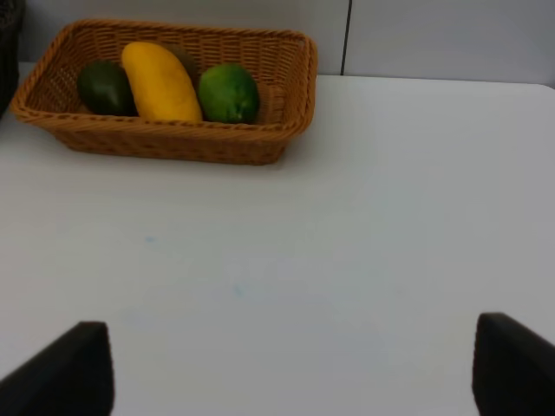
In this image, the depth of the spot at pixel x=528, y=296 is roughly 43.6cm.
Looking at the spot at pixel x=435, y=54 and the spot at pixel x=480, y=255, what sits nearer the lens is the spot at pixel x=480, y=255.
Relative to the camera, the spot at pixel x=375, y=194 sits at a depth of 51.8cm.
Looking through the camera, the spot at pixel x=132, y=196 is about 51.2cm away.
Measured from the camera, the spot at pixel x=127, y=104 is 54.9cm away.
